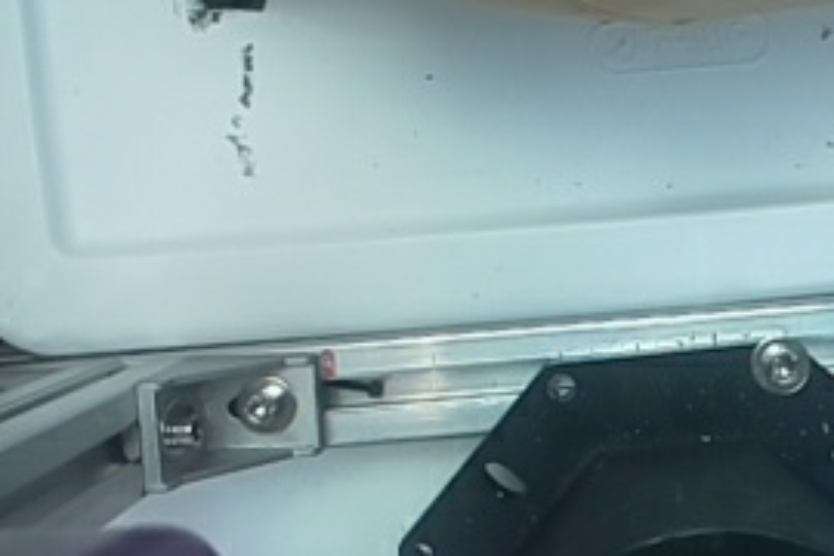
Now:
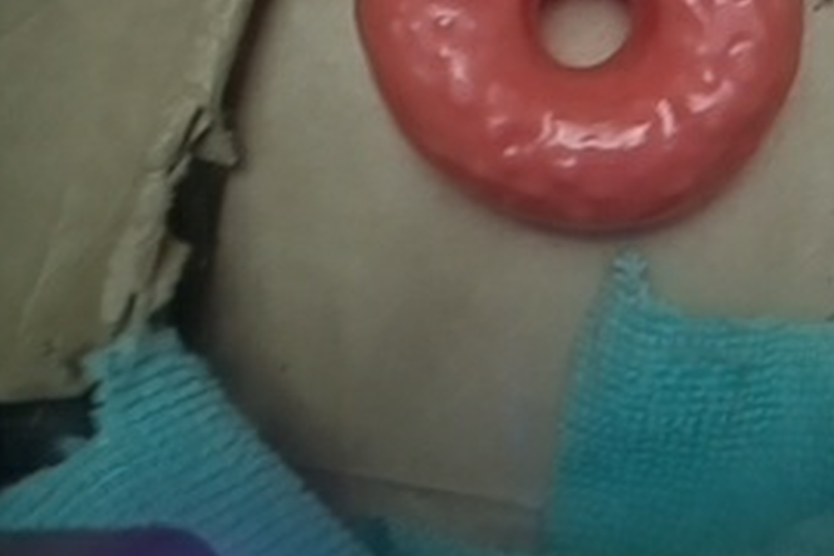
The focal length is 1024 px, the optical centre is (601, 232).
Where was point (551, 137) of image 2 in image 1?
out of view
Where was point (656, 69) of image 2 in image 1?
out of view
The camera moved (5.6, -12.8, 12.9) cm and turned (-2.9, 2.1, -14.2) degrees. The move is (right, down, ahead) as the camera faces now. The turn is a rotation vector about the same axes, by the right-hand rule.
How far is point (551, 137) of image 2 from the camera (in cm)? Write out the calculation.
In image 1: out of view, so can't triangulate
Estimated depth ≈ 12.7 cm
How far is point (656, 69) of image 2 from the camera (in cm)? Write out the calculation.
In image 1: out of view, so can't triangulate
Estimated depth ≈ 12.7 cm
